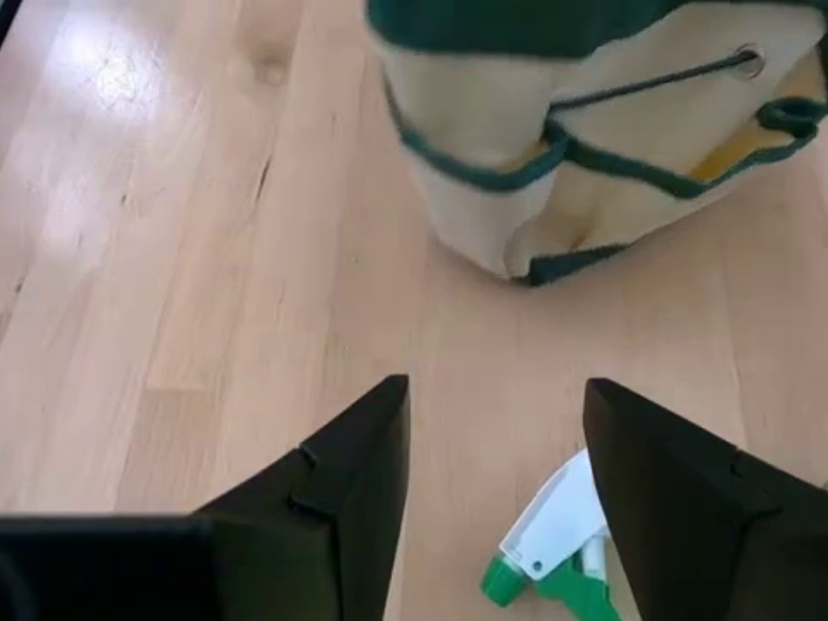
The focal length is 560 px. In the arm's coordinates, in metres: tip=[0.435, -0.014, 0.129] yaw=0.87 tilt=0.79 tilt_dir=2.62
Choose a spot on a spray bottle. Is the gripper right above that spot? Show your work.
Spray bottle: pixel (566, 544)
Going straight down, the gripper lands at: (532, 481)
Offset right in the picture ≈ 0.013 m
Offset up in the picture ≈ -0.025 m
Picture right, in the arm's axes = (cos(yaw), sin(yaw)) = (cos(0.87), sin(0.87)) = (0.645, 0.764)
Picture up, in the arm's axes = (-sin(yaw), cos(yaw)) = (-0.764, 0.645)
Move = offset right × picture right + offset up × picture up = 0.013 × (0.645, 0.764) + (-0.025) × (-0.764, 0.645) = (0.027, -0.006) m
Goal = tip + move = (0.435, -0.014) + (0.027, -0.006) = (0.462, -0.020) m
Distance to move = √(0.027² + (-0.006)²) = 0.028 m
Lined up (within 0.02 m)? 0.028 ≥ 0.02, so no
